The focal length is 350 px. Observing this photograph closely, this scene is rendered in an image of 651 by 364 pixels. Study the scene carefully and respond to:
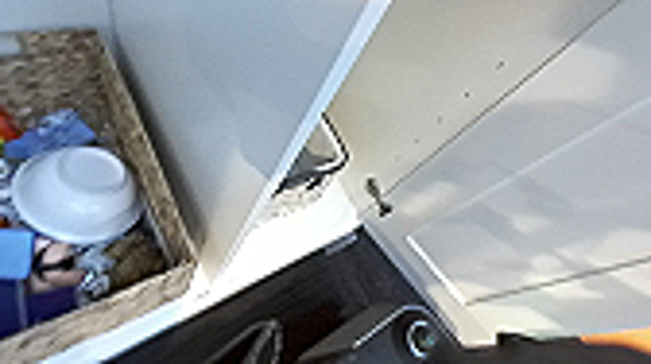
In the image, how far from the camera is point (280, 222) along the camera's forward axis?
81.1cm

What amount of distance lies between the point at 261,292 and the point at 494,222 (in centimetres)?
50.5

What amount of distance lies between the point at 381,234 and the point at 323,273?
0.572ft

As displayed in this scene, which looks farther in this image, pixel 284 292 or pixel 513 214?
pixel 284 292

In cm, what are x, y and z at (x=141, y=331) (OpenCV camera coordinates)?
(-32.0, 24.9, 61.6)

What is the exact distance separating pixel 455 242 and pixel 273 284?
413 mm

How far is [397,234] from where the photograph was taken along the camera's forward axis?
2.708 ft

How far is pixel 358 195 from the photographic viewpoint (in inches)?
34.13

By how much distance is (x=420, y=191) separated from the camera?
71.1 centimetres

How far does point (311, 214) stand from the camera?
85.2 cm

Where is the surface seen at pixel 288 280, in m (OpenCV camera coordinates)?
(-0.076, 0.211, 0.823)

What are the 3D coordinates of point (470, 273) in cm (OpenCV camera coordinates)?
(31.0, 16.8, 71.6)

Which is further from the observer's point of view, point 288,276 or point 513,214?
point 288,276

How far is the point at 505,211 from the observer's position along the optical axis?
596 millimetres

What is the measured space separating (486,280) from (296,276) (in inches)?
16.38

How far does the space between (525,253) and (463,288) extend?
0.607 feet

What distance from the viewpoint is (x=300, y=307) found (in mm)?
805

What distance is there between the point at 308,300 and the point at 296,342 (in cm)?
9.8

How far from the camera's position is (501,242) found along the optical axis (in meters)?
0.63

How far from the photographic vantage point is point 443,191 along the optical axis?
66.8cm
